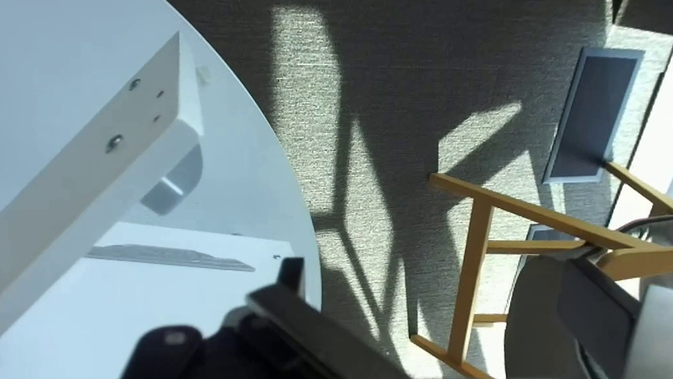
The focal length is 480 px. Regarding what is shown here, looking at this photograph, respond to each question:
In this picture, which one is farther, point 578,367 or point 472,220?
point 472,220

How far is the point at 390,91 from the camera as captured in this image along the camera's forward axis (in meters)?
1.257

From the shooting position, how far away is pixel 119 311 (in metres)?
0.335

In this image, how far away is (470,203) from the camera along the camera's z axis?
146.4 centimetres

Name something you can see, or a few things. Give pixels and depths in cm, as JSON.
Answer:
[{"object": "chair", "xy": [472, 270], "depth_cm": 136.4}]

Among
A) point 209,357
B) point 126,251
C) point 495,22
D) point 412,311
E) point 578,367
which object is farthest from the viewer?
point 412,311

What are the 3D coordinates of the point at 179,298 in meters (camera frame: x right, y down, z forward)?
(-0.119, 0.083, 0.363)

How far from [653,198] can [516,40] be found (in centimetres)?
57.3

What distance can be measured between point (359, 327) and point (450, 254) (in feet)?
1.235

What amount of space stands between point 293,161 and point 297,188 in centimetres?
72.3

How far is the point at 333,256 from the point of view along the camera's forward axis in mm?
1402

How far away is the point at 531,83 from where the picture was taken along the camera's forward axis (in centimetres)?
135.8

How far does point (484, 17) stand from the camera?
1.260 metres

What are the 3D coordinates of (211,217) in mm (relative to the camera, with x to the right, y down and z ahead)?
(-137, 31, 526)

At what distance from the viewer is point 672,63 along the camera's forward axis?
1427 millimetres

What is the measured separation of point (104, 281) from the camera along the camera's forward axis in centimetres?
35.8

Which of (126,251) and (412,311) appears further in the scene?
(412,311)

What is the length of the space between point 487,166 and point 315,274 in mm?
989
